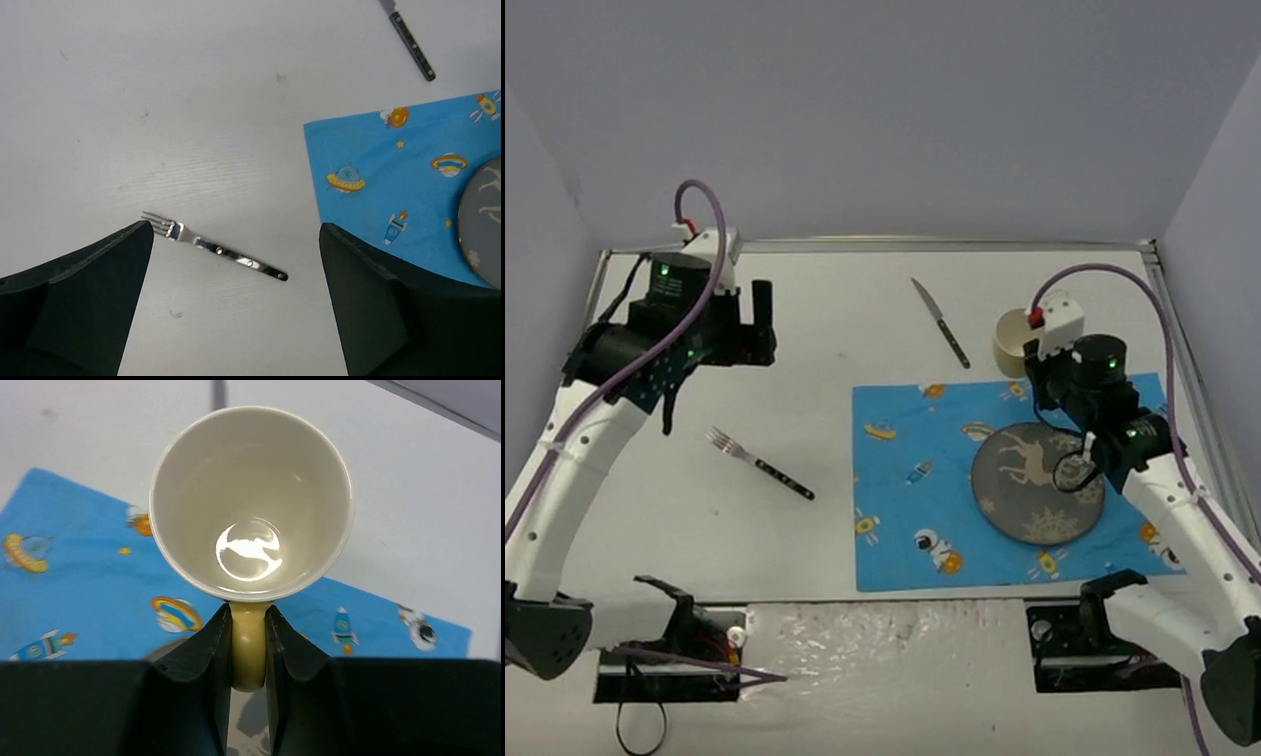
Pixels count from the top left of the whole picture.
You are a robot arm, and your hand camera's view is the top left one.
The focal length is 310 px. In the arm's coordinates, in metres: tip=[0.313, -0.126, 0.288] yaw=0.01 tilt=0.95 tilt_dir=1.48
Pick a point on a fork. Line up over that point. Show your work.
Fork: at (213, 248)
Where the gripper would land: (217, 217)
Gap right in the image ~ -0.005 m
Gap up in the image ~ -0.040 m
Image right, in the arm's axes = (cos(yaw), sin(yaw)) = (cos(0.01), sin(0.01)) = (1.000, 0.010)
Image up, in the arm's axes = (-sin(yaw), cos(yaw)) = (-0.010, 1.000)
Move = gap right * image right + gap up * image up = -0.005 * (1.000, 0.010) + (-0.040) * (-0.010, 1.000) = (-0.005, -0.040) m
Target = tip + move = (0.313, -0.126) + (-0.005, -0.040) = (0.308, -0.166) m
Distance to move = sqrt((-0.005)**2 + (-0.040)**2) = 0.040 m
Already lined up (within 0.02 m)? 0.040 >= 0.02, so no
